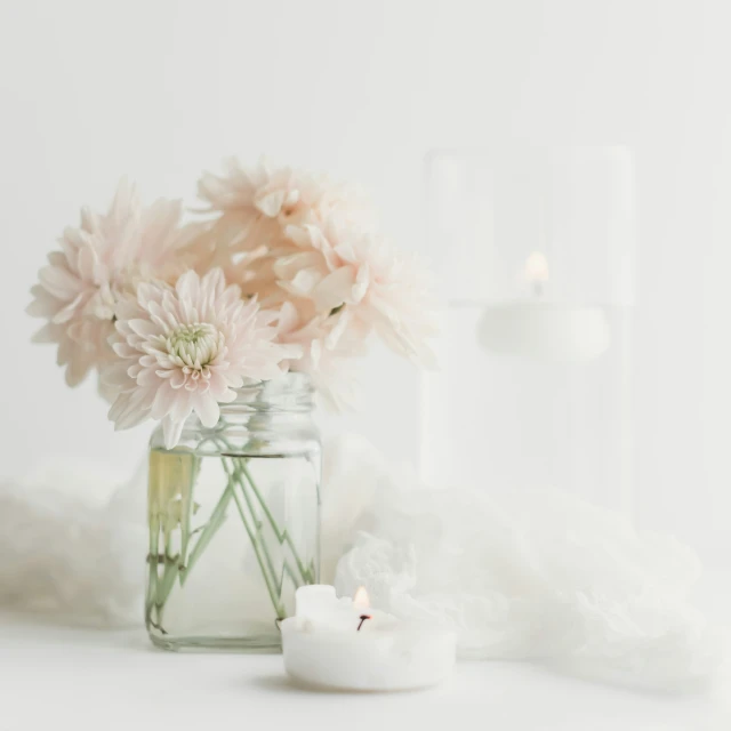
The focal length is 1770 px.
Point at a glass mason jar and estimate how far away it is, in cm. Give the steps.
Pixel: (234, 522)
Endpoints: (198, 648), (282, 376)
Size in pixels = sqrt((282 - 198)^2 + (648 - 376)^2) = 285 px
Actual size ≈ 12.3 cm
Distance = focal length * actual size / size in pixels = 1770 * 12.3 / 285 = 76.4 cm
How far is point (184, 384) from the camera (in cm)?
71.0
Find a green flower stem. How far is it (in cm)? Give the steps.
Pixel: (258, 553)
Endpoints: (227, 471), (283, 618)
Size in pixels = sqrt((283 - 227)^2 + (618 - 471)^2) = 157 px
Actual size ≈ 6.8 cm
Distance = focal length * actual size / size in pixels = 1770 * 6.8 / 157 = 76.7 cm
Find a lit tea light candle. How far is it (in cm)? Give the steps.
Pixel: (360, 645)
Endpoints: (282, 629), (454, 664)
Size in pixels = sqrt((454 - 282)^2 + (664 - 629)^2) = 176 px
Actual size ≈ 6.8 cm
Distance = focal length * actual size / size in pixels = 1770 * 6.8 / 176 = 68.4 cm
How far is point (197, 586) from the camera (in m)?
0.760
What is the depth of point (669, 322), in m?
1.127
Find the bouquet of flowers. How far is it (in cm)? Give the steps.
Pixel: (223, 328)
Endpoints: (147, 619), (319, 177)
Size in pixels = sqrt((319 - 147)^2 + (619 - 177)^2) = 474 px
Actual size ≈ 20.3 cm
Distance = focal length * actual size / size in pixels = 1770 * 20.3 / 474 = 75.8 cm
